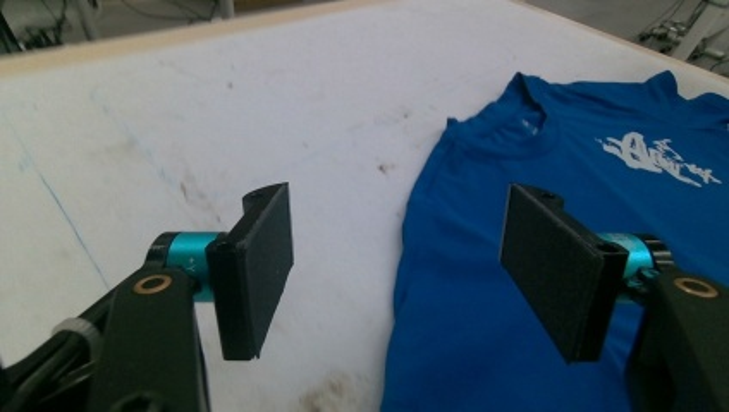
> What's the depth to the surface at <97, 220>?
About 20 cm.
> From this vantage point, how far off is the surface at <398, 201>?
About 24 cm.
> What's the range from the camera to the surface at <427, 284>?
About 20 cm.
